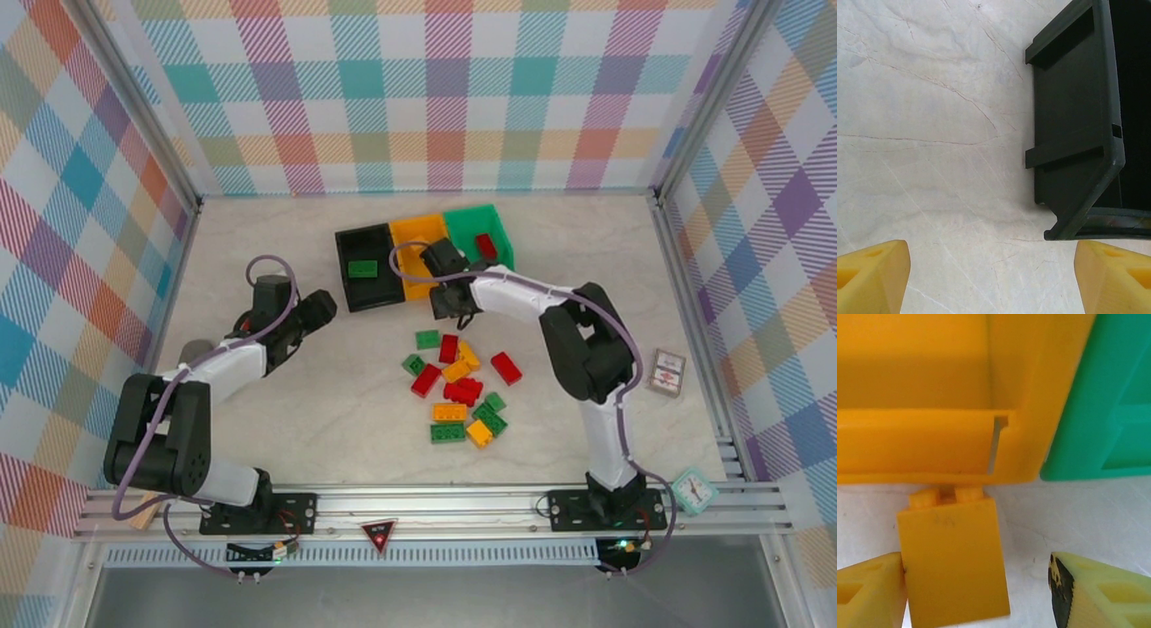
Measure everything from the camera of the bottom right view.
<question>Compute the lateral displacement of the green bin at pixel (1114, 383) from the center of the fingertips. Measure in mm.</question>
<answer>29 right</answer>
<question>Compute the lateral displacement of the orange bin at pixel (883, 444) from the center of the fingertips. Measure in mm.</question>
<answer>26 left</answer>
